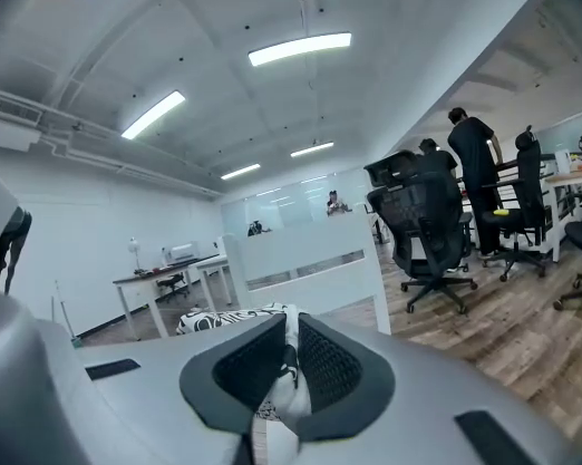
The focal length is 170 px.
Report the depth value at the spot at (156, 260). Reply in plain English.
From where the picture was taken, the spot at (156, 260) is about 122.0 inches away.
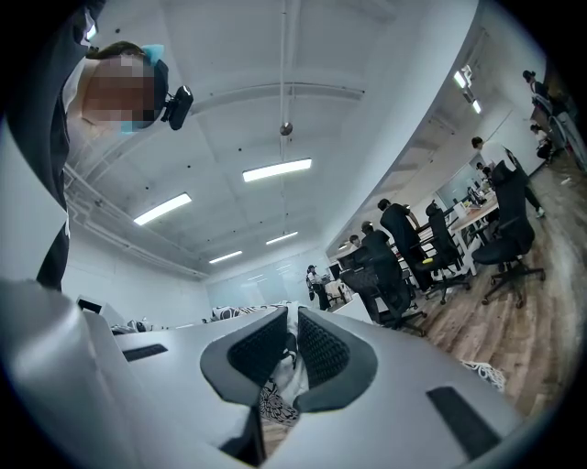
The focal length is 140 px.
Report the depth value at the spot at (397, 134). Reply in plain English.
From where the picture was taken, the spot at (397, 134) is about 63.0 inches away.
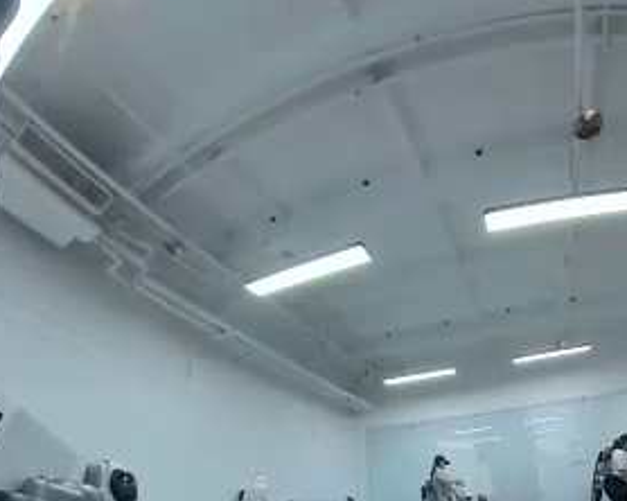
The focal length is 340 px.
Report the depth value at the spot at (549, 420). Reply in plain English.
From where the picture was taken, the spot at (549, 420) is about 156.8 inches away.
